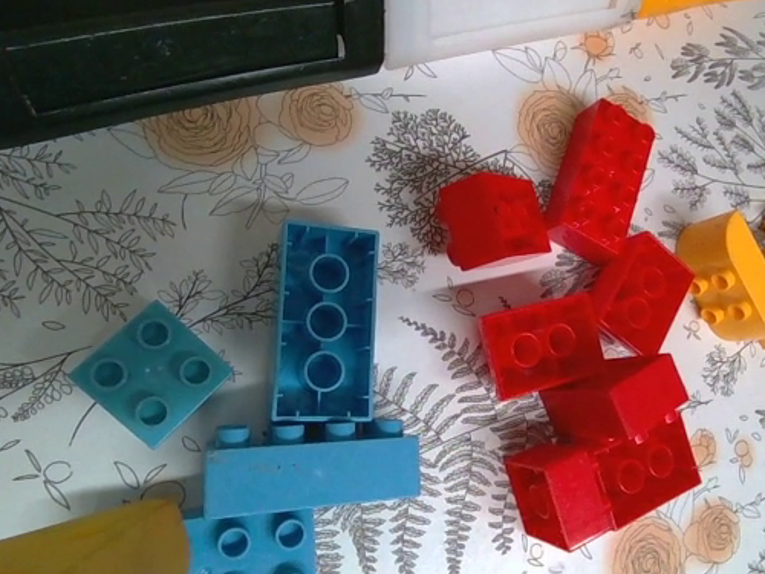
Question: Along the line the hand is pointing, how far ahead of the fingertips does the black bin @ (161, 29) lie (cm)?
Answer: Close to 11.1 cm.

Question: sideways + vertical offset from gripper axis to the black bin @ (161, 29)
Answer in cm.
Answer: It's 8.8 cm left and 6.9 cm up in the gripper's frame.

